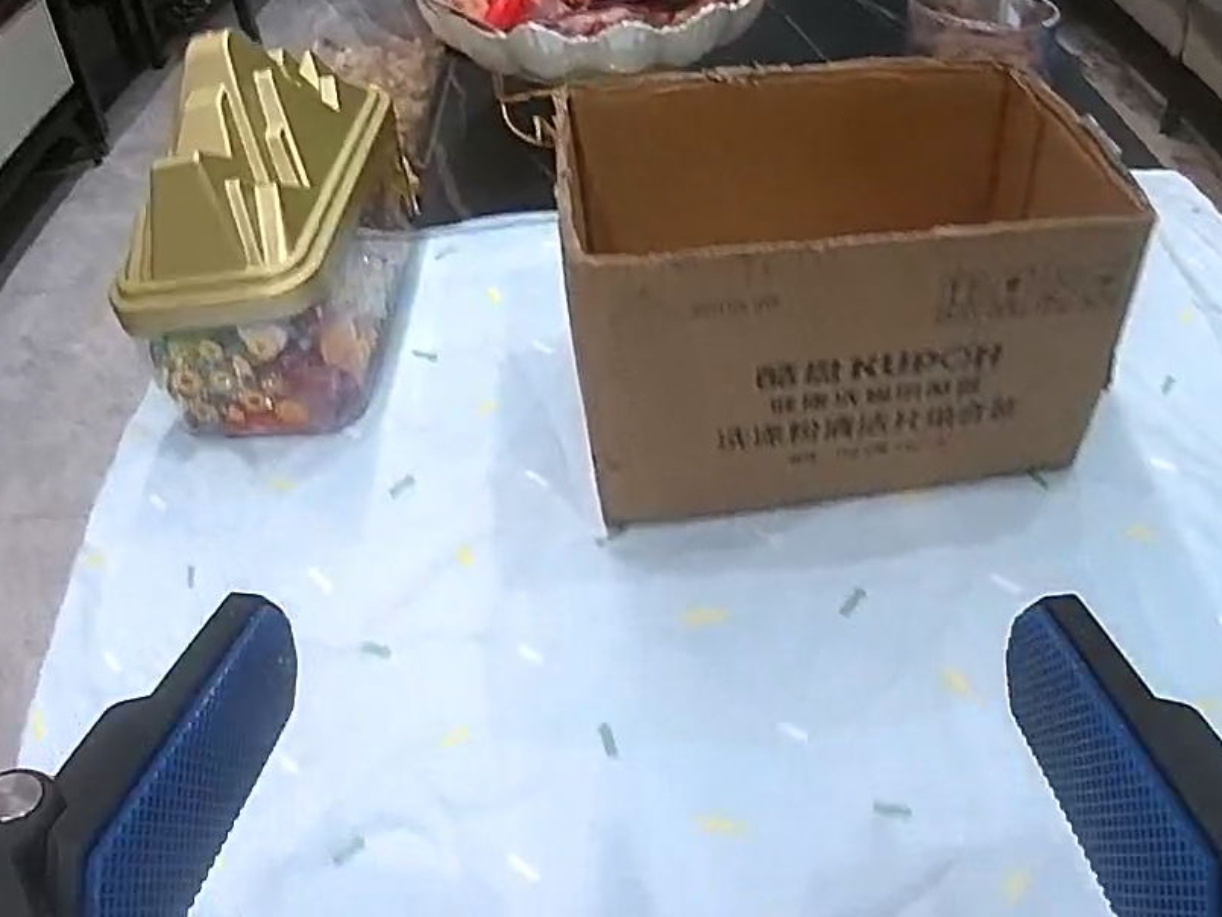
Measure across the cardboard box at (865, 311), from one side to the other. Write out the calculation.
Physical span ≈ 20.7 cm
Edges: (837, 64), (886, 491)
Apparent span = √((886 − 837)² + (491 − 64)²) = 430 px
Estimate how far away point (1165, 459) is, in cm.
42.5
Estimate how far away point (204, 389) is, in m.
0.462
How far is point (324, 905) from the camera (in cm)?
29.3
